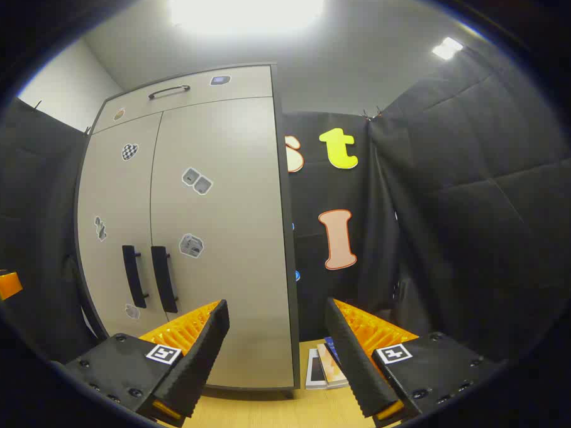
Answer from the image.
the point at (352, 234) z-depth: 1048 mm
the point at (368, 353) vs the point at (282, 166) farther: the point at (282, 166)
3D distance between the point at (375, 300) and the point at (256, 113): 1042 mm
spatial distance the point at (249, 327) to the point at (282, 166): 344 mm
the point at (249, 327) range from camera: 319 mm
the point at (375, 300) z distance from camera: 881 mm
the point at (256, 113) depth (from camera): 358 mm
